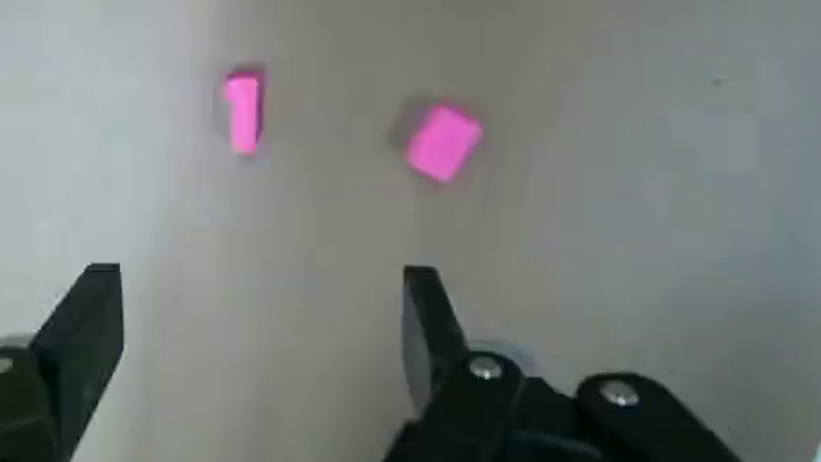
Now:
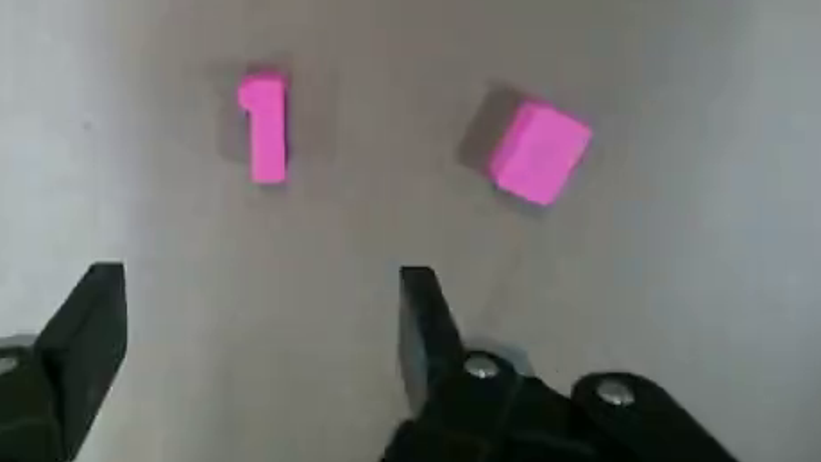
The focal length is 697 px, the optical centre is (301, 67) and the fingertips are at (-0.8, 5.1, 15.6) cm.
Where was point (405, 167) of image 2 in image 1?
[345, 150]
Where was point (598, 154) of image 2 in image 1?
[488, 146]
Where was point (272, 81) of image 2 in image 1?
[248, 81]
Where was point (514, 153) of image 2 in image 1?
[424, 142]
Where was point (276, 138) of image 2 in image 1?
[251, 124]
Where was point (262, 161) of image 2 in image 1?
[239, 142]
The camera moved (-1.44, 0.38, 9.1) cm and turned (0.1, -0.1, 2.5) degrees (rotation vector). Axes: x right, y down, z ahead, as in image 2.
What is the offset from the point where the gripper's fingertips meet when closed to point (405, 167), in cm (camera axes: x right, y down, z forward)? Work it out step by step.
In image 1: (345, 150)
Lens distortion: small
Corrected for the turn = (345, 150) rotated by (-0.1, 0.1, -2.5) degrees = (350, 149)
Parallax in x = 350 - 405 = -55 px
Pixels from centre = 350 - 301 = 49 px
Depth = (focal length * move right - pixels from centre * move ahead) / parallax = (697 * (-1.44) - 49 * 9.1) / (-55) = (-1003.68 - 445.9) / (-55) = -1449.58 / (-55) = 26.4 cm
Right of the camera = (x - centre x) * depth / focal length = (405 - 301) * 26.4 / 697 = 3.9 cm
Down from the camera = (y - centre y) * depth / focal length = (167 - 67) * 26.4 / 697 = 3.8 cm
Offset = (right, down, depth) - fingertips = (3.9, 3.8, 26.4) - (-0.8, 5.1, 15.6) = (4.7, -1.3, 10.8) cm
Between the fingers? no
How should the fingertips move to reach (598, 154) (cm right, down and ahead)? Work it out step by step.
In image 1: (488, 146)
Lens distortion: small
Corrected for the turn = (488, 146) rotated by (-0.1, 0.1, -2.5) degrees = (493, 139)
Parallax in x = 493 - 598 = -105 px
Pixels from centre = 493 - 301 = 192 px
Depth = (focal length * move right - pixels from centre * move ahead) / parallax = (697 * (-1.44) - 192 * 9.1) / (-105) = (-1003.68 - 1747.2) / (-105) = -2750.88 / (-105) = 26.2 cm
Right of the camera = (x - centre x) * depth / focal length = (598 - 301) * 26.2 / 697 = 11.2 cm
Down from the camera = (y - centre y) * depth / focal length = (154 - 67) * 26.2 / 697 = 3.3 cm
Offset = (right, down, depth) - fingertips = (11.2, 3.3, 26.2) - (-0.8, 5.1, 15.6) = (12.0, -1.8, 10.6) cm
Between the fingers? no
